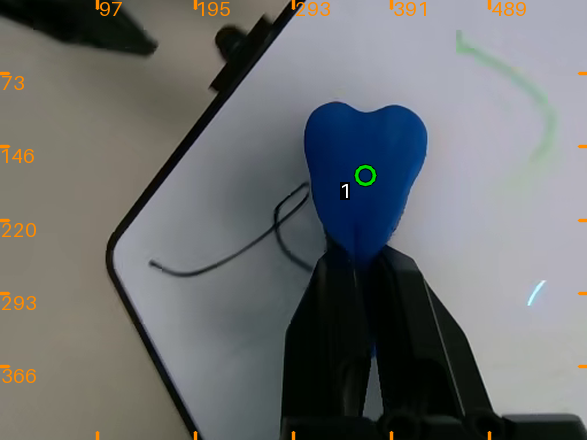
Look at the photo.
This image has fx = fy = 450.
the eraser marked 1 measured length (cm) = 4.1
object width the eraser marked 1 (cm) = 2.7
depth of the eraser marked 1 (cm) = 11.9
